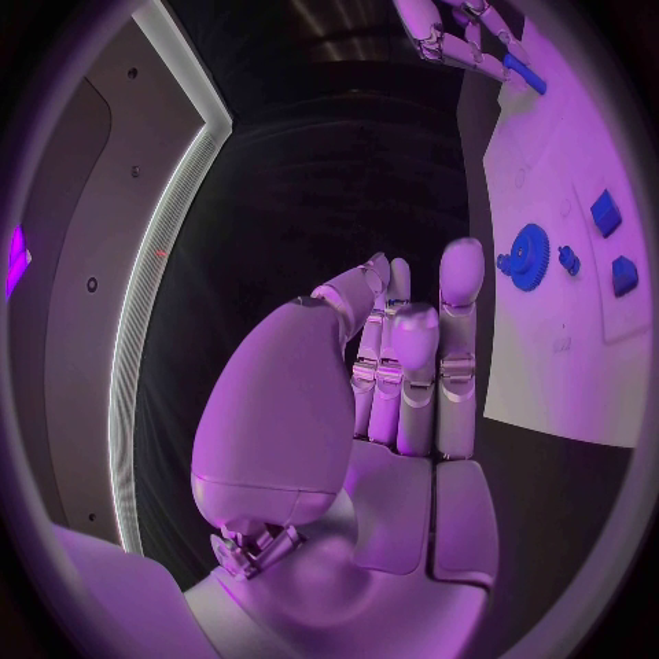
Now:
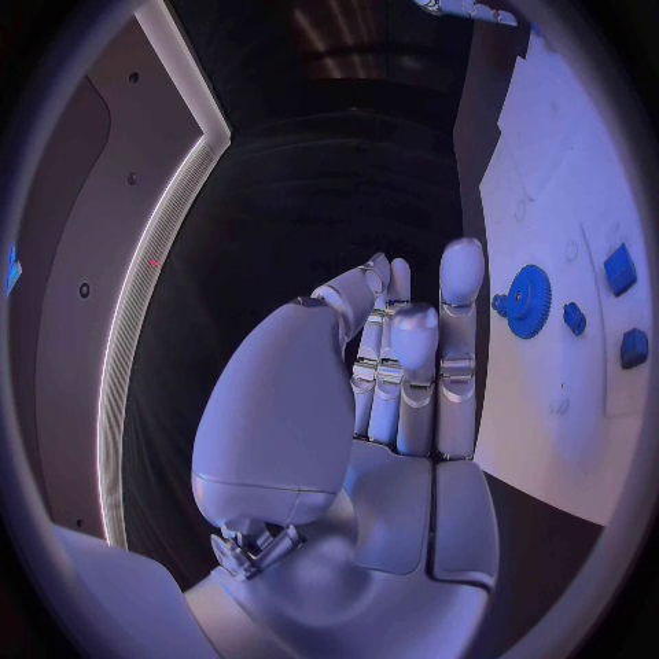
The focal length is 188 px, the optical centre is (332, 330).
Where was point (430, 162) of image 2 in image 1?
[434, 142]
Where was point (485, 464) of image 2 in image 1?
[495, 415]
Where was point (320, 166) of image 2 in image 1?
[324, 148]
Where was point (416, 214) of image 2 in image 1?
[421, 192]
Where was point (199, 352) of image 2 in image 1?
[209, 335]
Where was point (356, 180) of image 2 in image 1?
[361, 160]
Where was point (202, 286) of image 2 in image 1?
[210, 271]
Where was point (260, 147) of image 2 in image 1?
[262, 133]
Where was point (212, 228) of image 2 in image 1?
[217, 215]
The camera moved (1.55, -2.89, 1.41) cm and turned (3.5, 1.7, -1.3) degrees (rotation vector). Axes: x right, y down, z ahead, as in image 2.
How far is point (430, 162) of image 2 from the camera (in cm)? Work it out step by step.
Same point in image 1: (434, 142)
Lens distortion: too large to triangulate
Depth by eye ≈ 69.8 cm
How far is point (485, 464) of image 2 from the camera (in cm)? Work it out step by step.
Same point in image 1: (495, 415)
Lens distortion: too large to triangulate
Depth by eye ≈ 15.6 cm
